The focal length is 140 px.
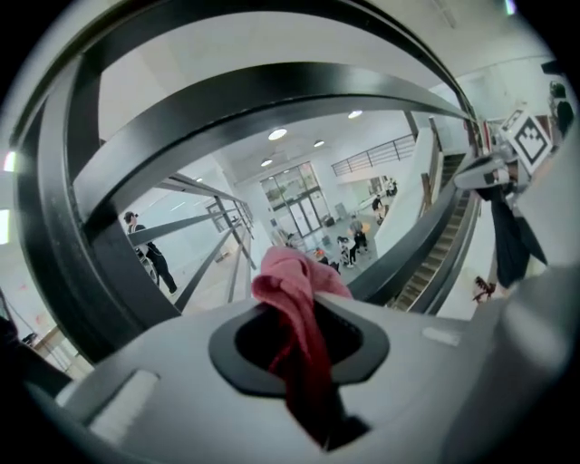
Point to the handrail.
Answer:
[227, 108]

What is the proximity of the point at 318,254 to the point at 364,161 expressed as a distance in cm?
486.4

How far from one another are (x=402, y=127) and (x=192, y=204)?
7.693 m

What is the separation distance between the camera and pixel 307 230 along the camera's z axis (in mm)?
8436

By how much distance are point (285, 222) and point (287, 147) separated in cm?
403.5

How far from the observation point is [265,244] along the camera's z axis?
1.941m

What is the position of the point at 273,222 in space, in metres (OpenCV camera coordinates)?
(-0.991, -0.117, 7.423)

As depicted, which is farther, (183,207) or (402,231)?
(183,207)

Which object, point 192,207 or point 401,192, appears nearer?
point 401,192

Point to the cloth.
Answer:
[295,298]

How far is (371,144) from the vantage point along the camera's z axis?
4989 mm

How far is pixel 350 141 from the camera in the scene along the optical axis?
589.2cm

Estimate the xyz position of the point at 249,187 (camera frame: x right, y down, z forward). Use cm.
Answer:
(-217.3, -195.9, 682.8)

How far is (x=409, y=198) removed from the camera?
7.457 feet

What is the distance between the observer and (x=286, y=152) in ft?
18.522

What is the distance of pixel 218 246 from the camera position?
704 mm

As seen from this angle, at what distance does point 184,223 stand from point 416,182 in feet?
12.418

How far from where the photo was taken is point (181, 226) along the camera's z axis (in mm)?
398

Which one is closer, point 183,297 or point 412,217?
point 183,297
